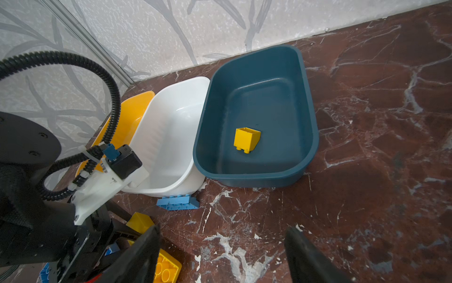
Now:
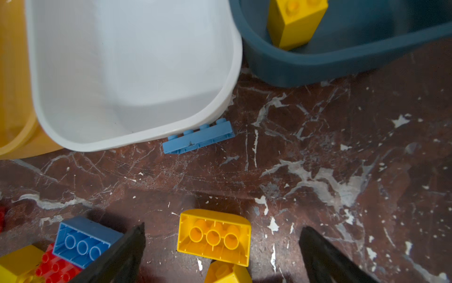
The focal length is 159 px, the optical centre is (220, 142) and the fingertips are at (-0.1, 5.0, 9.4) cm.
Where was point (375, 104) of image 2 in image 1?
[282, 211]
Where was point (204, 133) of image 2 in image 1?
[176, 199]
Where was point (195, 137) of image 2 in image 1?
[171, 200]
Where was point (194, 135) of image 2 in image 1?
[172, 199]
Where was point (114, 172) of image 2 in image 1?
[135, 211]
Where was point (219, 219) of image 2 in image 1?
[166, 257]
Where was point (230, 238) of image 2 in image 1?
[166, 273]
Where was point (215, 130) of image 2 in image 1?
[182, 199]
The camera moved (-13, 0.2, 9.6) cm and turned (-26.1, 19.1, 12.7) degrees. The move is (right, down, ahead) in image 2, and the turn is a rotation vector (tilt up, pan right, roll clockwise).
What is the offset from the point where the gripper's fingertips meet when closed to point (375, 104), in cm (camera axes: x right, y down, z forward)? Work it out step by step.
Match in image 1: (282, 211)
Lens distortion: small
Without the rotation = (282, 211) rotated by (26.1, -19.1, -12.7) degrees = (228, 125)
Shift in x = 228 − 375 = -147 px
Pixels from centre = 228 − 220 = 8 px
Depth = (focal length × move right − pixels from centre × move ahead) ÷ shift = (159 × (-13) − 8 × 9.6) ÷ (-147) = (-2067 − 76.8) ÷ (-147) = -2143.8 ÷ (-147) = 14.6 cm
Right of the camera ≈ 14.3 cm
Down from the camera ≈ -3.3 cm
From the fingertips = (right, down, depth) − fingertips = (14.3, -3.3, 14.6) − (-0.1, 5.0, 9.4) = (14.4, -8.3, 5.2) cm
Between the fingers? no
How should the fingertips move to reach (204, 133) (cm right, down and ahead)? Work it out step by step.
Match in image 1: (176, 199)
Lens distortion: small
Without the rotation = (176, 199) rotated by (26.1, -19.1, -12.7) degrees = (124, 142)
Shift in x = 124 − 204 = -80 px
Pixels from centre = 124 − 220 = -96 px
Depth = (focal length × move right − pixels from centre × move ahead) ÷ shift = (159 × (-13) − (-96) × 9.6) ÷ (-80) = (-2067 − (-921.6)) ÷ (-80) = -1145.4 ÷ (-80) = 14.3 cm
Right of the camera = (x − centre x) × depth ÷ focal length = (204 − 220) × 14.3 ÷ 159 = -1.4 cm
Down from the camera = (y − centre y) × depth ÷ focal length = (133 − 142) × 14.3 ÷ 159 = -0.8 cm
From the fingertips = (right, down, depth) − fingertips = (-1.4, -0.8, 14.3) − (-0.1, 5.0, 9.4) = (-1.3, -5.8, 4.9) cm
Between the fingers? no
